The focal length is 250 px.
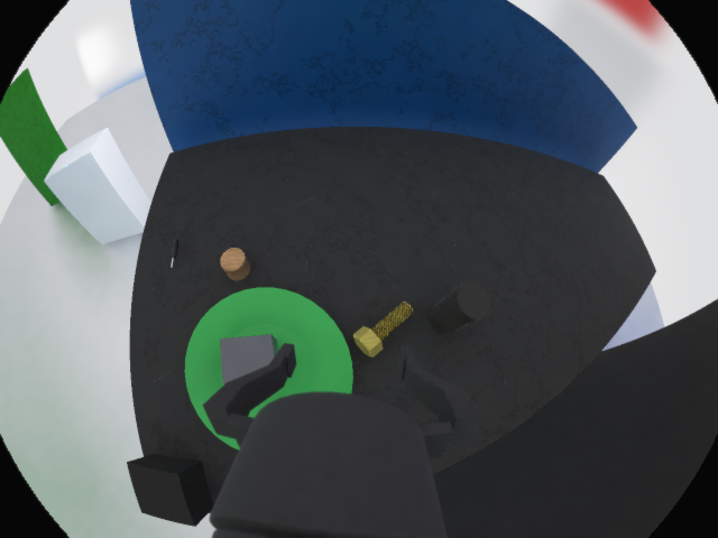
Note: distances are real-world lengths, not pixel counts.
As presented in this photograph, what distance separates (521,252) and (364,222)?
0.315 meters

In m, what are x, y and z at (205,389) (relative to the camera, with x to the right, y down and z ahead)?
(-0.179, 0.141, 0.224)

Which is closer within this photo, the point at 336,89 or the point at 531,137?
the point at 336,89

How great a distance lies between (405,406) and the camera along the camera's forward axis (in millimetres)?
265

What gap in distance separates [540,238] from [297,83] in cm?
62.2

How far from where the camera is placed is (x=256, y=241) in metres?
0.332

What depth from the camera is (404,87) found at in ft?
1.509

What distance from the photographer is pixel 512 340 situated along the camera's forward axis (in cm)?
32.4

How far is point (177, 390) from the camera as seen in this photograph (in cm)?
22.3

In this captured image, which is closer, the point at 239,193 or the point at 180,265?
the point at 180,265

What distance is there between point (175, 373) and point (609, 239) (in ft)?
3.945

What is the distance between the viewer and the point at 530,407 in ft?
0.908

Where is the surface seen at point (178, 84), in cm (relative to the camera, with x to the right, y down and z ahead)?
(-36.0, -36.9, 29.7)

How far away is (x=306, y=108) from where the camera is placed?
462 mm

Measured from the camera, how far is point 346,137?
0.474 metres

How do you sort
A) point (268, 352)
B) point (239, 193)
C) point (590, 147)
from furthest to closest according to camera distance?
point (590, 147)
point (239, 193)
point (268, 352)

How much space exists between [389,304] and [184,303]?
0.282 m
